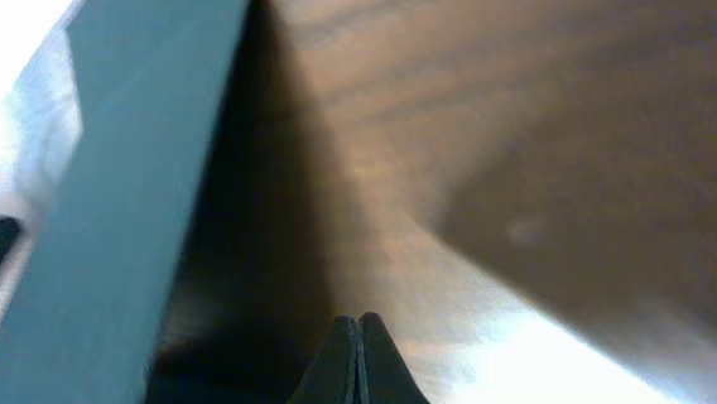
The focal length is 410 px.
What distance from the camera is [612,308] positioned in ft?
0.31

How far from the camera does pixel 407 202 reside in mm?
126

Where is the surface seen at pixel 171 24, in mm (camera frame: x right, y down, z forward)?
(-91, -86, 195)

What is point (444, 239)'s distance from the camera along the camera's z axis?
0.390ft

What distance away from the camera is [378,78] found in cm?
12.8

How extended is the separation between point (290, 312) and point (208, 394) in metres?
0.07

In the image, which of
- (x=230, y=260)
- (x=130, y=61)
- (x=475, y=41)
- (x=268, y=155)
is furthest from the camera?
(x=130, y=61)

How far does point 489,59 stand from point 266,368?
5.85 inches

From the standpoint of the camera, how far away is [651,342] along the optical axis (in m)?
0.09

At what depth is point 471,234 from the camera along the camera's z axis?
0.373 feet

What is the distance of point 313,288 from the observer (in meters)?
0.15

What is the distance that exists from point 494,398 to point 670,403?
1.58 inches

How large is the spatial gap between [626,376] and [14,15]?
0.47 meters

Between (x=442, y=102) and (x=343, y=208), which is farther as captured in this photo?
(x=343, y=208)

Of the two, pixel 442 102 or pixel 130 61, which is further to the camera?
pixel 130 61

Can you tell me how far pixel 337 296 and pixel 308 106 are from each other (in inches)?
2.71

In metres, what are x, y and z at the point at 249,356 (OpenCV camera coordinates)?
(-0.049, 0.069, 0.183)

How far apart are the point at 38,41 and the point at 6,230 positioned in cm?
15.3

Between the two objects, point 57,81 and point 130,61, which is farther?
point 57,81

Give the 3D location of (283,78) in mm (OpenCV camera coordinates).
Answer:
(-29, -47, 154)

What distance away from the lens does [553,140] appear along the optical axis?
9.9 cm

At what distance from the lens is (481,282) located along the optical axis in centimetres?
11.4

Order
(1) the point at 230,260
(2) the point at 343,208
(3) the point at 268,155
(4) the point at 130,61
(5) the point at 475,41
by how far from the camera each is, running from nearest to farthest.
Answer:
(5) the point at 475,41 → (2) the point at 343,208 → (3) the point at 268,155 → (1) the point at 230,260 → (4) the point at 130,61
